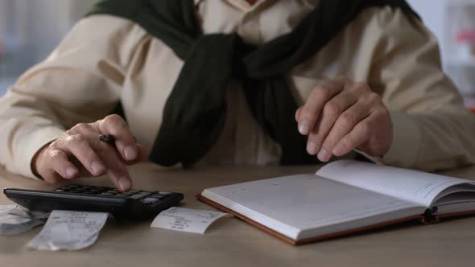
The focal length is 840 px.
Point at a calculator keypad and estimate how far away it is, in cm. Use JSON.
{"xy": [116, 193], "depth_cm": 75.9}
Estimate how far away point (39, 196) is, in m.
0.704
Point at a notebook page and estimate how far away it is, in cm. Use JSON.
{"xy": [305, 203], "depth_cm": 72.0}
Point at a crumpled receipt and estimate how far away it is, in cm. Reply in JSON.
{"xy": [187, 219], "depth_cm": 70.9}
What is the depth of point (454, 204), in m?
0.733
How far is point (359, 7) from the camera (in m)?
1.069
